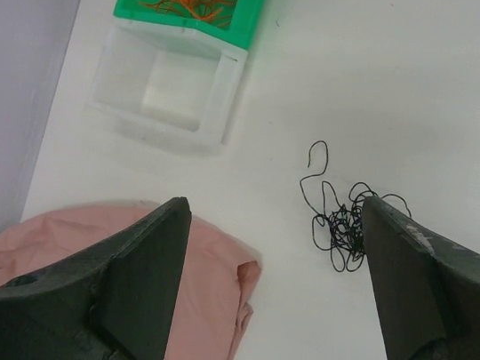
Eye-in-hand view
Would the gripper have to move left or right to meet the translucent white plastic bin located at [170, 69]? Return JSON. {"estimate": "left"}
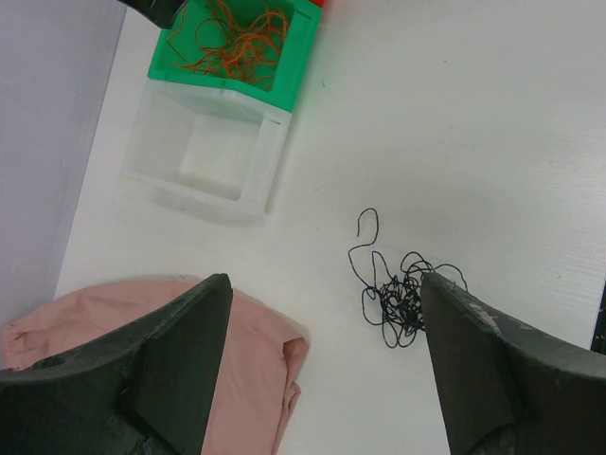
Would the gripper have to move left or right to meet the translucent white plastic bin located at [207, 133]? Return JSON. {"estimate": "left"}
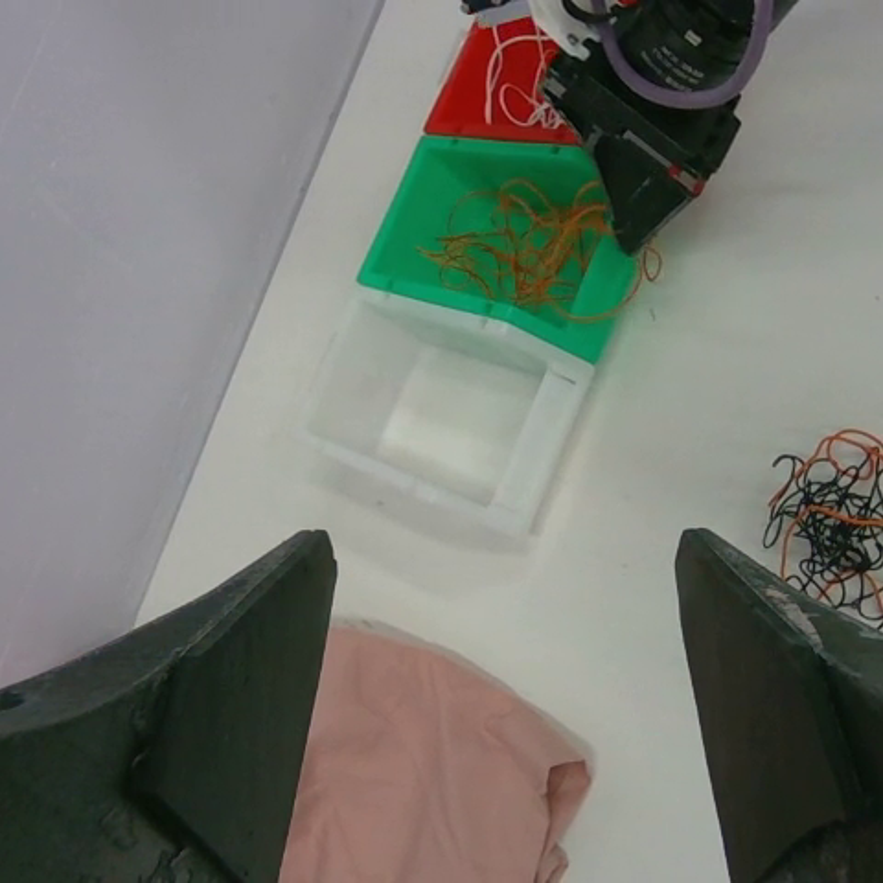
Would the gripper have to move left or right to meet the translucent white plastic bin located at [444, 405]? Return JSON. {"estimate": "left"}
